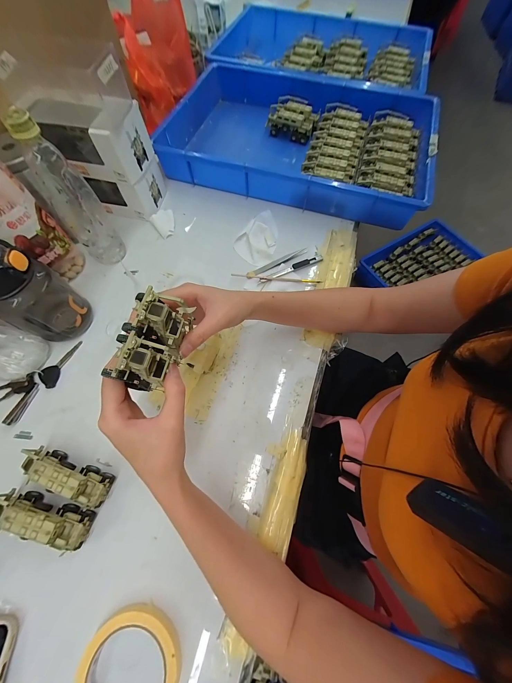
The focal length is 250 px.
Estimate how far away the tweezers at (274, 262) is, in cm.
46.0
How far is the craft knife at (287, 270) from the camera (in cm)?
45.4
